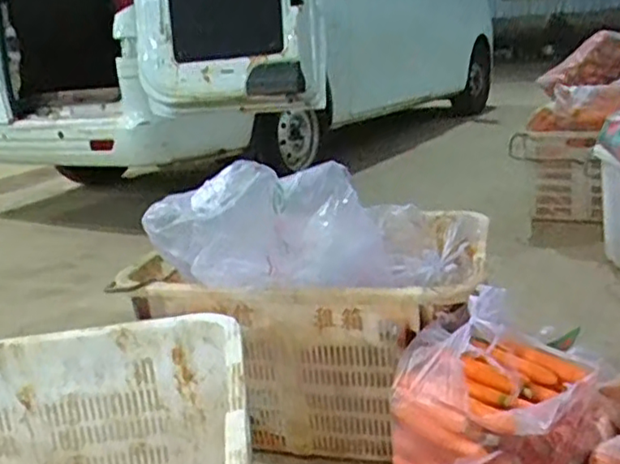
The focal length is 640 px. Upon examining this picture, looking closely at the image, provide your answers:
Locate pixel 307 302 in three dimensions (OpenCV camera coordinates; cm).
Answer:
(-0.5, 11.7, 105.7)

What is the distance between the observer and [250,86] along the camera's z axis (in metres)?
2.064

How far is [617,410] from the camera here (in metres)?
1.026

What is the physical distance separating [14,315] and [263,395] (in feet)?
3.741

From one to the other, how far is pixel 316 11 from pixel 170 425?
58.47 inches

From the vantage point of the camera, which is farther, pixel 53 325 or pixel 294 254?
pixel 53 325

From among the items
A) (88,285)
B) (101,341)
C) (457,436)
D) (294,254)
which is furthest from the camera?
(88,285)

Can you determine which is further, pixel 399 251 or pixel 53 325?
pixel 53 325

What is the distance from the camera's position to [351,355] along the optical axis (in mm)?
1086

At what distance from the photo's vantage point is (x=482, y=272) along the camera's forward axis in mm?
1105

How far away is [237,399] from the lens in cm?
73.9

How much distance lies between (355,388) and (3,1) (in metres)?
2.288

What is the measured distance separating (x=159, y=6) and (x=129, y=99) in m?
0.383

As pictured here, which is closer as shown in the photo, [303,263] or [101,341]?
[101,341]

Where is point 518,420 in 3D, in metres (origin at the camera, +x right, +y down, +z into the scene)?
(0.261, 0.236, 0.800)

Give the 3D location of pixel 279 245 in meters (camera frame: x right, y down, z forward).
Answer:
(-0.050, 0.022, 1.062)

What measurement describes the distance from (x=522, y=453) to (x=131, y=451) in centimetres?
58.4

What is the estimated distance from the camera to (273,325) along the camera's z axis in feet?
3.589

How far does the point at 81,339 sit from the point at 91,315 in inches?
39.15

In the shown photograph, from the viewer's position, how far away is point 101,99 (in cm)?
266.8

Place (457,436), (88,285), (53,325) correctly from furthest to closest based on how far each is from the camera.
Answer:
(88,285), (53,325), (457,436)

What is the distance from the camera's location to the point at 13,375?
0.952m

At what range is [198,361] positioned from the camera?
0.980 metres
